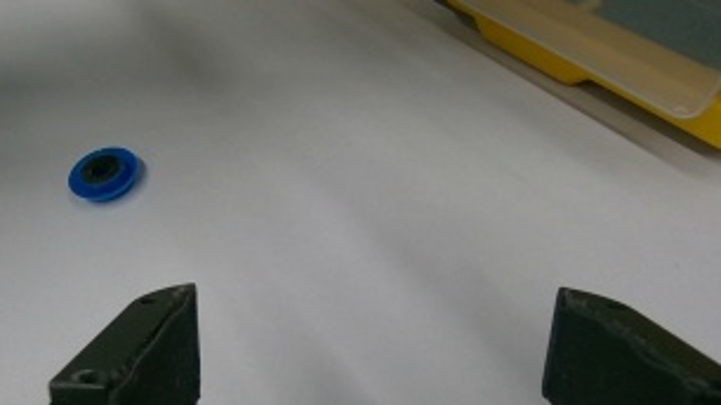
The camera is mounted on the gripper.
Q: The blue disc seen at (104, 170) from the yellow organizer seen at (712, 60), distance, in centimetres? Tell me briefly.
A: About 23.8 centimetres apart.
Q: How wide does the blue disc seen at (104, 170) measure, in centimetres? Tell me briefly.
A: 2.9 centimetres or so.
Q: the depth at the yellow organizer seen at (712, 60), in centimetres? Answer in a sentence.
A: I'd estimate 18.4 centimetres.
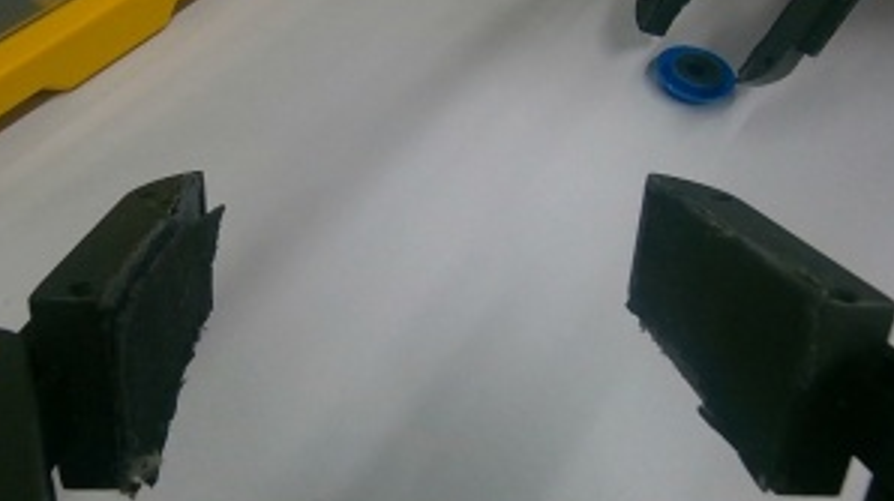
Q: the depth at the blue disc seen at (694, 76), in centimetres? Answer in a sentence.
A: I'd estimate 25.0 centimetres.
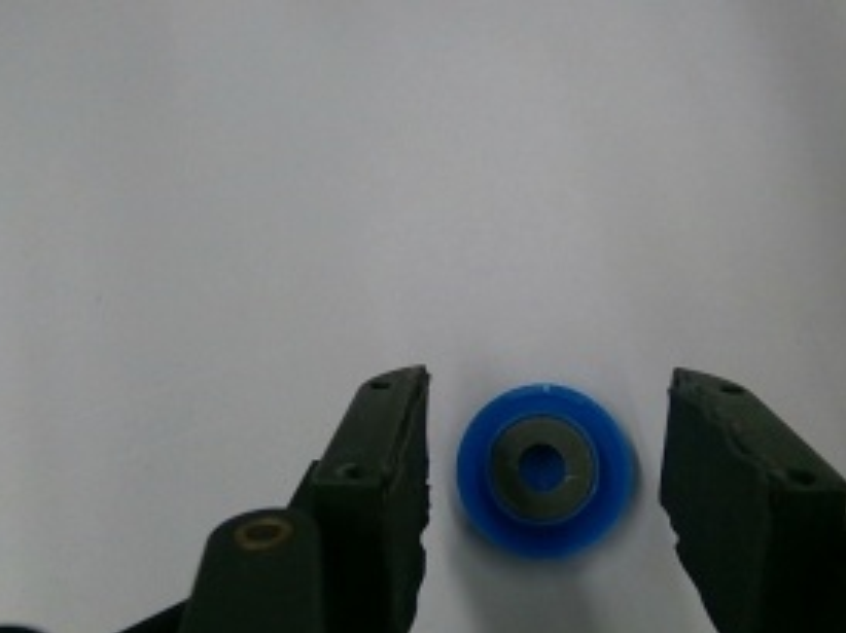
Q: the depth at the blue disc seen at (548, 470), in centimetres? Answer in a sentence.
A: I'd estimate 11.6 centimetres.
